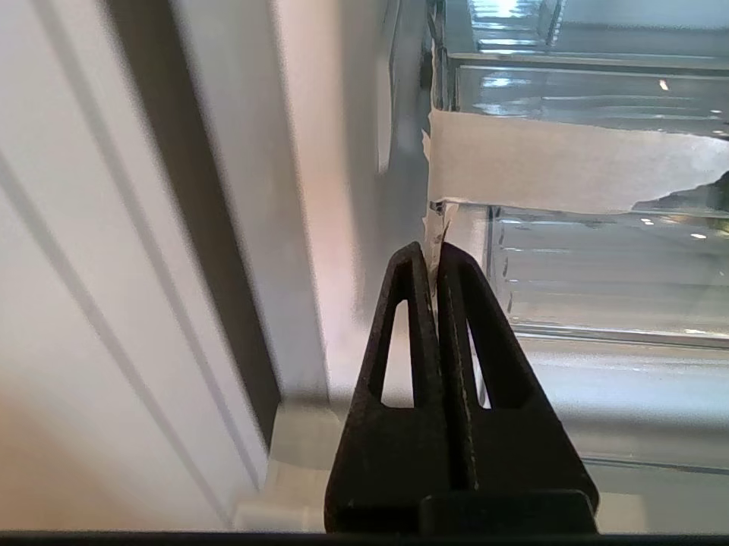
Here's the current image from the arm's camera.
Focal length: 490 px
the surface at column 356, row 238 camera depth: 182 mm.
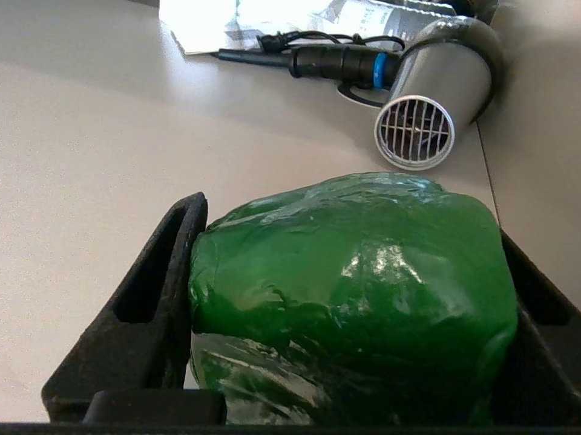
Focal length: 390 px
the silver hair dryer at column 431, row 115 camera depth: 250 mm.
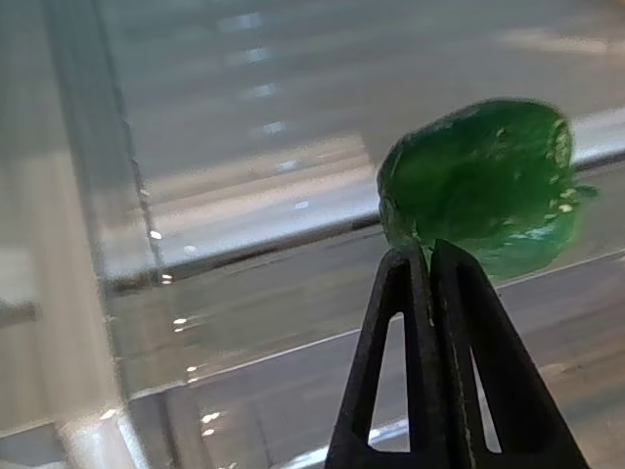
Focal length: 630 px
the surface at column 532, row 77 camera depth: 347 mm.
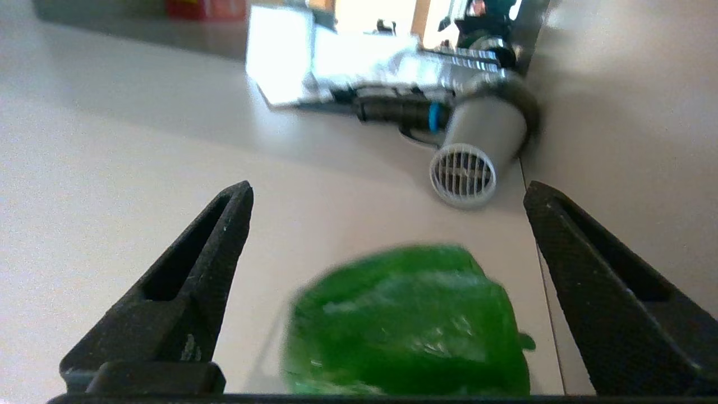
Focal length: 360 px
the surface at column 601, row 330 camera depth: 87 mm.
